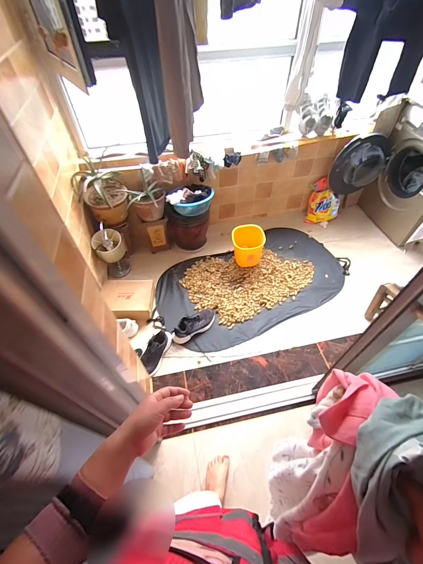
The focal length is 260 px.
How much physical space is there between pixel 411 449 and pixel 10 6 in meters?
1.805

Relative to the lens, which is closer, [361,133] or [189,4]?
[189,4]

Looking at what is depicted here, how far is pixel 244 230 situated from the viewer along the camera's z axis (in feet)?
5.523

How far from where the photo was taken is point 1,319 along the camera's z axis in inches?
17.49

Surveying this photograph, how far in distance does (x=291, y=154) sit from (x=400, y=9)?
0.831 meters

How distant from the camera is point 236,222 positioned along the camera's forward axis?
83.50 inches

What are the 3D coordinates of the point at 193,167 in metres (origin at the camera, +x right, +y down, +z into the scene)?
(-0.109, -0.686, 1.584)

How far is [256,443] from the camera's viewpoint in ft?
3.862

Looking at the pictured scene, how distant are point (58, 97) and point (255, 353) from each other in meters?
1.681

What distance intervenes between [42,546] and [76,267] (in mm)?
504

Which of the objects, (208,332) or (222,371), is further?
(208,332)

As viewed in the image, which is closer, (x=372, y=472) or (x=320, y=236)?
(x=372, y=472)

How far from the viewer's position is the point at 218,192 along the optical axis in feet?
6.248

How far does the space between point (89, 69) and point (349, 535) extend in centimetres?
144.4

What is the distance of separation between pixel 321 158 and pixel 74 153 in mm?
1593

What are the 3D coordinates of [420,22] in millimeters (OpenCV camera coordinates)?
(755, -939, 952)

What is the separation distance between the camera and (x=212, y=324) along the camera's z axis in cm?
157.3

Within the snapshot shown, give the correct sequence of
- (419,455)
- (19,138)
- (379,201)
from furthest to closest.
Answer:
(379,201)
(19,138)
(419,455)

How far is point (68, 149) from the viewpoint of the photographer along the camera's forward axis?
1.455m

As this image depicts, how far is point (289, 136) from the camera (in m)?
1.728

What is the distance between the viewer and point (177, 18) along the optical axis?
0.470 metres

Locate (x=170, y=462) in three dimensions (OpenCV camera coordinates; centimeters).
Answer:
(-18.1, 79.1, 115.3)

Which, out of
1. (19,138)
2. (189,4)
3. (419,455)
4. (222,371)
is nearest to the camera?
(419,455)
